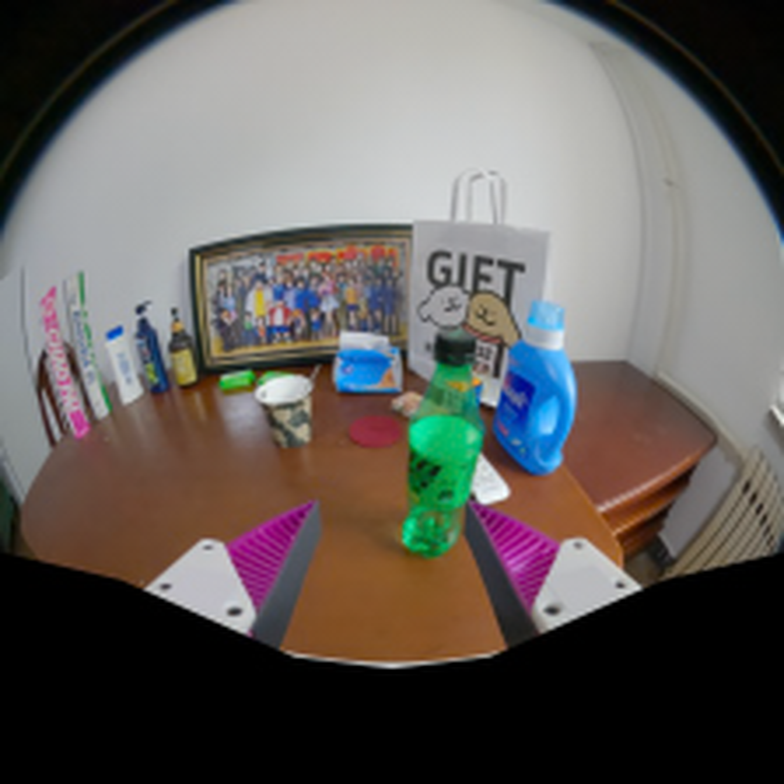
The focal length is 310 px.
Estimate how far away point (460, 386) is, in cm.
21.8
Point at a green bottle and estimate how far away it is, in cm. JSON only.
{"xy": [446, 428], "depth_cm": 22.6}
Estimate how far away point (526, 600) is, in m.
0.069
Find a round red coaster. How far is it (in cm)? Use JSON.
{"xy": [369, 432], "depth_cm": 52.5}
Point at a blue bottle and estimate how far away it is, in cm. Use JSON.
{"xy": [533, 414], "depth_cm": 41.1}
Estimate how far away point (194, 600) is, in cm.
5.8
